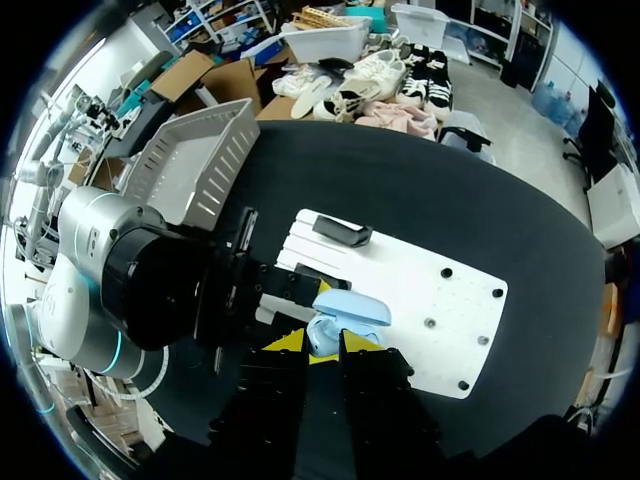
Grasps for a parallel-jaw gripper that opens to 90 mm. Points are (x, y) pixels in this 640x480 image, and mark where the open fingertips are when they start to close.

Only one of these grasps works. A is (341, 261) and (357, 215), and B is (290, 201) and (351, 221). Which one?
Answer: A

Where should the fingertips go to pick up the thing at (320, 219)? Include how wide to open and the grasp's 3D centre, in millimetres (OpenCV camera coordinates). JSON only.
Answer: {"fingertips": [[336, 253], [349, 220]], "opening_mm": 43, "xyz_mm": [22, -17, 248]}

